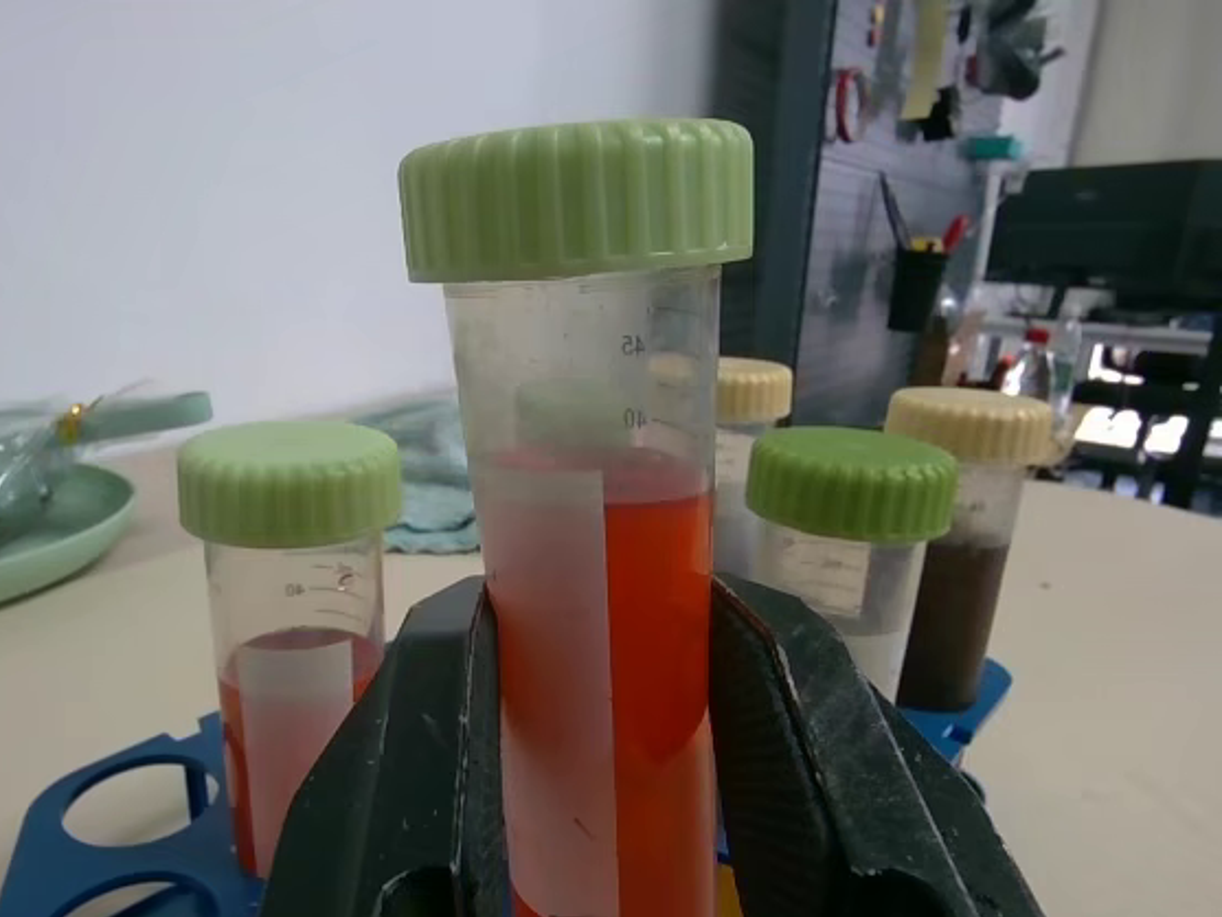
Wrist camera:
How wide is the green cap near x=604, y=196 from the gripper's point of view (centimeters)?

Something like 1.2 cm.

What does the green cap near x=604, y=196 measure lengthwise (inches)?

About 1.3 in.

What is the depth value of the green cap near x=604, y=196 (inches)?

Looks like 2.8 in.

